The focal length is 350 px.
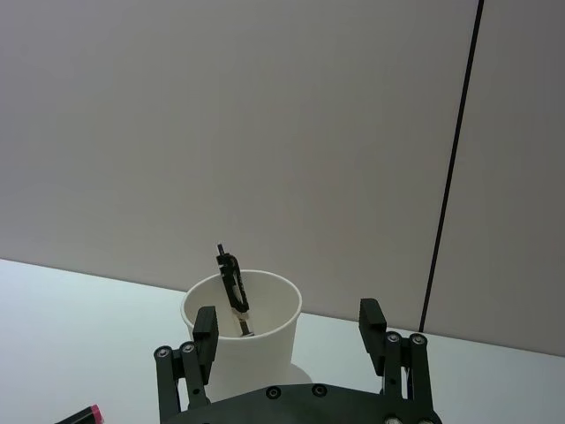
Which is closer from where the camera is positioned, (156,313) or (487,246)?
(487,246)

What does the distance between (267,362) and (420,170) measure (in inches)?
9.42

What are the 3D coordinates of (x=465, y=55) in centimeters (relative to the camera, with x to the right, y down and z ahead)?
(16.3, -13.9, 30.4)

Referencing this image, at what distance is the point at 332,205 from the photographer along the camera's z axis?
386mm

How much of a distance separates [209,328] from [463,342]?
1.167 feet

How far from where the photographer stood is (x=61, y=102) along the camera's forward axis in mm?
433

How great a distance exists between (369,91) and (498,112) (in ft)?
0.383

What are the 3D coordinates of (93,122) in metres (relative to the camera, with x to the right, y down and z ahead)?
(-0.233, -0.112, 0.430)

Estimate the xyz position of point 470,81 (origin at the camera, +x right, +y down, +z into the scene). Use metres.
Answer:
(0.170, -0.117, 0.310)

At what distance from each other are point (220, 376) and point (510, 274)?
0.320 m

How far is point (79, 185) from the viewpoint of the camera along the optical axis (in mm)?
472

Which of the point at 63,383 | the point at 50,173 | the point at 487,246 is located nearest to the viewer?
the point at 63,383

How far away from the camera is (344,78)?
0.337 metres

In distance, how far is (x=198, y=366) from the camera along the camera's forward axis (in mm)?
137

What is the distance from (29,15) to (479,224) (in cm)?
55.2

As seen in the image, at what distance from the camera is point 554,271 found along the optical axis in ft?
1.135

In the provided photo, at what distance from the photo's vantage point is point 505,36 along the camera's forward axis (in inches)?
11.45

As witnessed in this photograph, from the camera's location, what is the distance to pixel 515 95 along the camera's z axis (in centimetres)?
30.4

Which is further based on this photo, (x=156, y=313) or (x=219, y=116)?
(x=156, y=313)

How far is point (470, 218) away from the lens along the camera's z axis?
35.1 cm

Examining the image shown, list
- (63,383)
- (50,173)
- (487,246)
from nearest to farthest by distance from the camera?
1. (63,383)
2. (487,246)
3. (50,173)

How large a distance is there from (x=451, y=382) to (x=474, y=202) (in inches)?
7.08

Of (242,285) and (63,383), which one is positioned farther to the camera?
(63,383)
